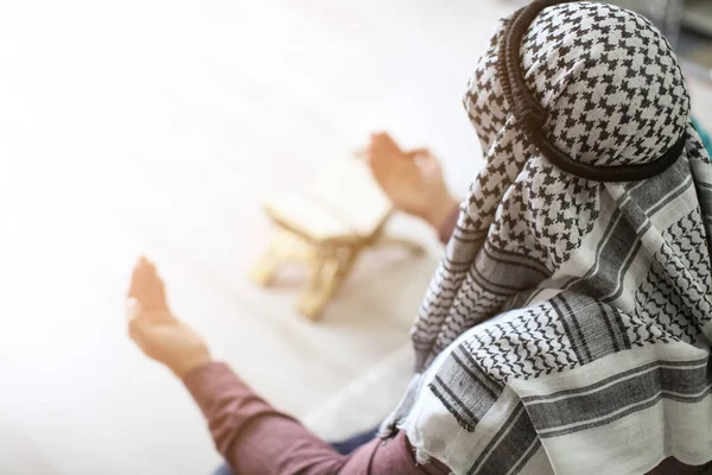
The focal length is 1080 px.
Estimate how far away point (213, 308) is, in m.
2.06
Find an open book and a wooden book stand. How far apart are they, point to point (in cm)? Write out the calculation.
Open book: pixel (335, 203), depth ≈ 212.1 cm
Wooden book stand: pixel (328, 232), depth ≈ 205.6 cm
Offset in the image plane ≈ 5.8 cm
Depth offset = 212.1 − 205.6 = 6.5 cm
Total distance = √(offset in the image plane² + depth offset²) = √(5.8² + 6.5²) = 8.7 cm
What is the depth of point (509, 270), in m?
1.43
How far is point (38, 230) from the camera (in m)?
1.98
